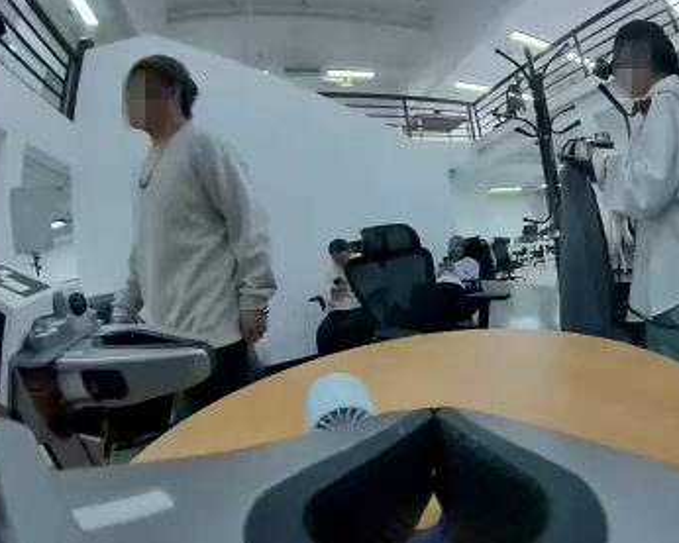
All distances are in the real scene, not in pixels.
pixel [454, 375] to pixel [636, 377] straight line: 34 cm
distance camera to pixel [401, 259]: 140 cm
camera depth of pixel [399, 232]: 140 cm
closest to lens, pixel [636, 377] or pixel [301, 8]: pixel [636, 377]
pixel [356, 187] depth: 287 cm
